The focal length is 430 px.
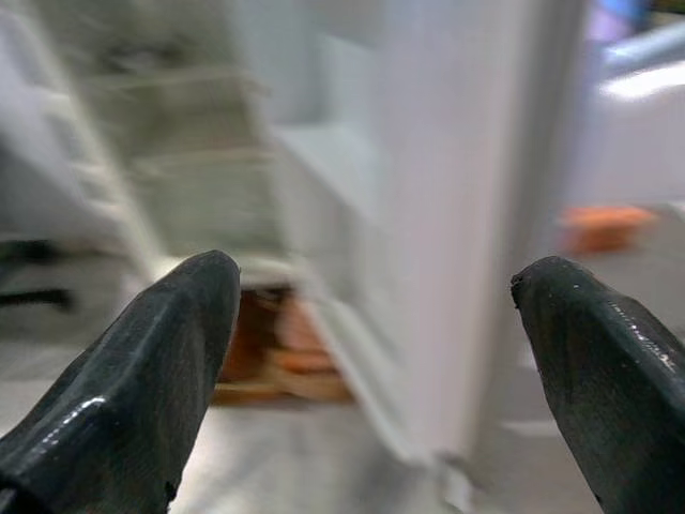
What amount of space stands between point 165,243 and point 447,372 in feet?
2.352

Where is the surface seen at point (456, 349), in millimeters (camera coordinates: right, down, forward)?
(97, 83, 365)

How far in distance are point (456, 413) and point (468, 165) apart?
11.00 inches

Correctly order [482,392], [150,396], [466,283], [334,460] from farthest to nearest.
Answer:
[334,460] → [482,392] → [466,283] → [150,396]

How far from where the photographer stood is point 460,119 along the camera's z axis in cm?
23.8

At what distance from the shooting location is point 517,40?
0.696 ft

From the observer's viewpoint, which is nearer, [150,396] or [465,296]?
[150,396]

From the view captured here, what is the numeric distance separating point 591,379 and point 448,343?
296 millimetres

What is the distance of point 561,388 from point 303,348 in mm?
832

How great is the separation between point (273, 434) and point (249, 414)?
0.242ft

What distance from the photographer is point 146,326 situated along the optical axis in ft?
0.217

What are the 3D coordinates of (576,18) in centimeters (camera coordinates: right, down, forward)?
(11.4, -11.4, 20.8)

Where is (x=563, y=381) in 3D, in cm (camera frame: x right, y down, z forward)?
(4.2, 2.4, 8.1)

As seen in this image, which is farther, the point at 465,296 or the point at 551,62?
the point at 465,296

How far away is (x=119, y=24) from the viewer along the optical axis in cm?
81.3

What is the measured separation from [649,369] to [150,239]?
36.20 inches

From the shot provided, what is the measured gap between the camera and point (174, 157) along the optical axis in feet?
2.810

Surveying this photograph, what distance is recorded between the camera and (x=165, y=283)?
0.253 ft

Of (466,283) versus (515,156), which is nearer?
(515,156)

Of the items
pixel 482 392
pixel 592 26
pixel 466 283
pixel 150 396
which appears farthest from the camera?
pixel 482 392

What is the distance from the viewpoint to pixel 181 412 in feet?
0.238

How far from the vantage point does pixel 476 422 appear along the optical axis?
445mm

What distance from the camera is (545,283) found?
8.7 cm
